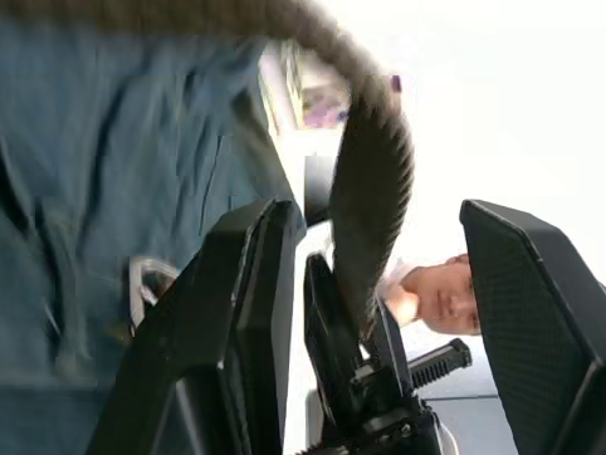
What is the distance between the camera and the surface at (x=594, y=343)?
a: 122mm
b: 56mm
=> b
How far is the surface at (x=146, y=213) from me, looking through this camera?
a: 249mm
b: 149mm
=> a
Using depth, how far is the surface at (x=537, y=336) from the surface at (x=200, y=137)?
a: 174mm
b: 465mm
c: 762mm
d: 284mm
=> d
